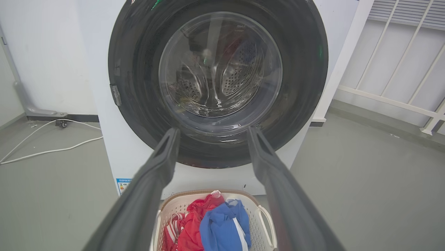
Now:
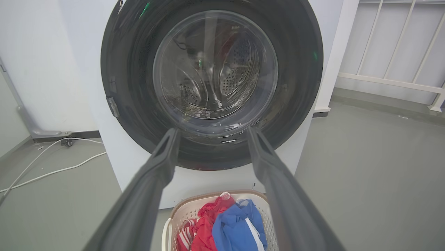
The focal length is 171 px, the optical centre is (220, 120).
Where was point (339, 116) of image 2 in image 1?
[334, 128]
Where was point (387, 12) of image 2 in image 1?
[392, 32]
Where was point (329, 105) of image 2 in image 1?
[325, 116]
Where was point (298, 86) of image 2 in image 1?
[299, 96]
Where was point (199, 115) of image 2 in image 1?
[197, 111]
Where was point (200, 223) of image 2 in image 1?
[188, 218]
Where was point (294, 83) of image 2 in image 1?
[296, 92]
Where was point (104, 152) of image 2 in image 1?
[100, 137]
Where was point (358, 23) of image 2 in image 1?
[363, 39]
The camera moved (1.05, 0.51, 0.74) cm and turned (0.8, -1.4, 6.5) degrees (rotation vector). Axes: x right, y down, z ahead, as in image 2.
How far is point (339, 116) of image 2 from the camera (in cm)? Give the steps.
Match in image 1: (334, 128)
Lens distortion: small
With the camera's turn undone = (334, 128) rotated by (-0.8, 1.4, -6.5) degrees = (340, 117)
Disparity in x = 340 - 339 = 1 px, too small to triangulate
Depth by eye ≈ 130.9 cm
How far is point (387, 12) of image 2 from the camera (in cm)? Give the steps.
Match in image 1: (392, 32)
Lens distortion: too large to triangulate
Depth by eye ≈ 134.5 cm
